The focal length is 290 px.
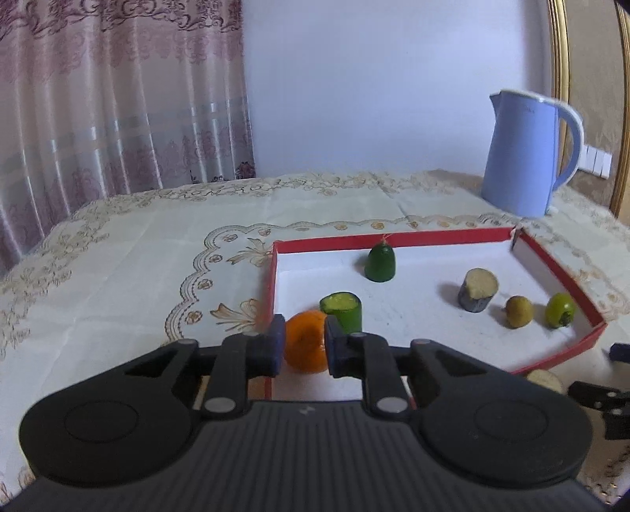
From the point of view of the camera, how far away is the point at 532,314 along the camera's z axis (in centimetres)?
20.8

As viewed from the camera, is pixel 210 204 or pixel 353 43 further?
pixel 353 43

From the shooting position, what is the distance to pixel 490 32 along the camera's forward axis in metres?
0.66

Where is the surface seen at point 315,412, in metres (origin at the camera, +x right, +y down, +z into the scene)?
(0.002, 0.036, 0.059)

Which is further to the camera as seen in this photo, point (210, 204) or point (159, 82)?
point (159, 82)

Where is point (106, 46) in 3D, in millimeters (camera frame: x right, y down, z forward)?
(-607, -615, 563)

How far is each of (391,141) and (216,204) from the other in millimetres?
814

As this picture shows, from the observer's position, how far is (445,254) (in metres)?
0.31

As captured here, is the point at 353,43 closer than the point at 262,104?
Yes

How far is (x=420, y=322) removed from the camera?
0.24 metres

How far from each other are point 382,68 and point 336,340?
43.19 inches

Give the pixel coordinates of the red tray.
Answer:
[394,238]

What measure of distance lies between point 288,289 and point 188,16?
1153 mm

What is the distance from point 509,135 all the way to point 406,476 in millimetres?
557

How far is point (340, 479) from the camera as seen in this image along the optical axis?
39mm

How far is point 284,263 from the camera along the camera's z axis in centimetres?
30.4

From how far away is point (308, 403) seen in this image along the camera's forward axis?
6.2cm

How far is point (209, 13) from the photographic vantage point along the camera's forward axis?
820 mm
